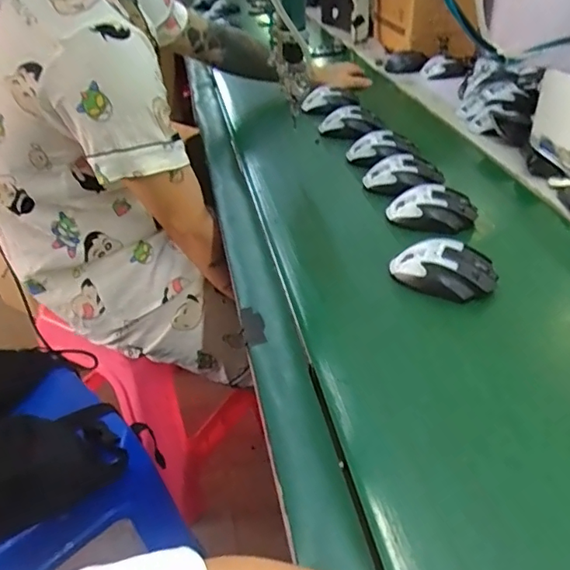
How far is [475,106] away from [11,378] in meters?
0.974

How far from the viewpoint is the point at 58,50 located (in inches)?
25.19

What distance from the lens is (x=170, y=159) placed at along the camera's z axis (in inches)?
29.98

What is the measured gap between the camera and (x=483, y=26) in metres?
1.339

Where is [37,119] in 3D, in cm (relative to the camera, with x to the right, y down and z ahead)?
(-32.3, -21.7, 70.2)

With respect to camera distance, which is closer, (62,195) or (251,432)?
(62,195)

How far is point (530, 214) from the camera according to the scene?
2.783 feet

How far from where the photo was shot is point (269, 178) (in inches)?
38.21

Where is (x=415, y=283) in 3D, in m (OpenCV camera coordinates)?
(0.152, -0.001, 0.629)

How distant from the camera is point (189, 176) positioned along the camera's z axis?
0.806 m

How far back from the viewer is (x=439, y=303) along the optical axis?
0.627 metres

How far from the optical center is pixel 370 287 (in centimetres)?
70.7

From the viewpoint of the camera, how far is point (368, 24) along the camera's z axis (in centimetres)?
163.6

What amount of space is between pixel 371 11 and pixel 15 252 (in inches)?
50.01

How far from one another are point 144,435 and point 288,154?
58.8cm

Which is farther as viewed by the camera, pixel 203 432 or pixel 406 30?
pixel 406 30

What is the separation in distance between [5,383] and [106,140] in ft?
1.247

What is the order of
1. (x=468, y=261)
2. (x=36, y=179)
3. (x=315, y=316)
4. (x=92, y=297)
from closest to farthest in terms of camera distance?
(x=468, y=261)
(x=315, y=316)
(x=36, y=179)
(x=92, y=297)

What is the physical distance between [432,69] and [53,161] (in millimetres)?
950

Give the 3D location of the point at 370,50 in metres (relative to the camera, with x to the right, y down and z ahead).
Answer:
(0.270, -0.744, 1.707)

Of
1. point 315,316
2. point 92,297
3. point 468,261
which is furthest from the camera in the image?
point 92,297

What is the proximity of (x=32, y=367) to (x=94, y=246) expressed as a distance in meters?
0.208
